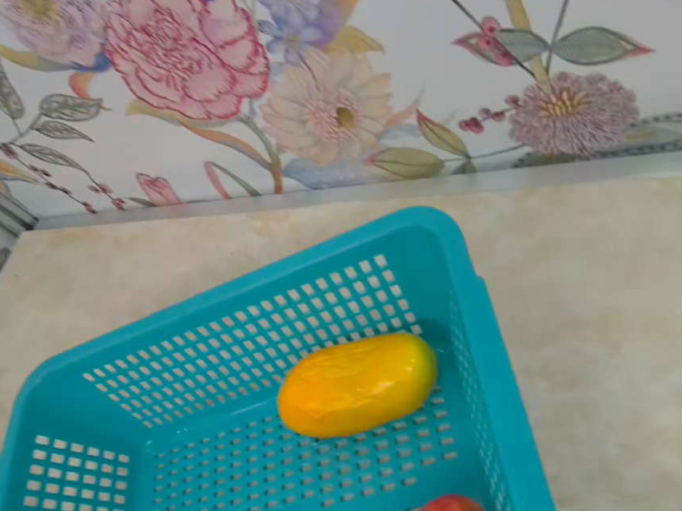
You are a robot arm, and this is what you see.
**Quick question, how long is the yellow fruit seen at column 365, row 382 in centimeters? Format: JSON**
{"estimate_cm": 11}

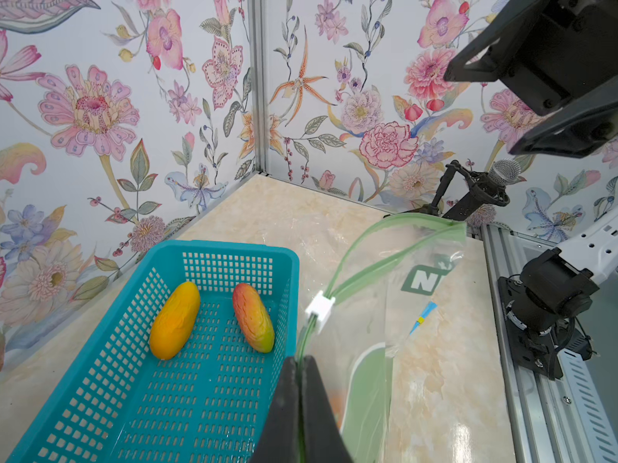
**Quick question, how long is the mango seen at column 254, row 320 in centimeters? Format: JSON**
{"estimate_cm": 12}

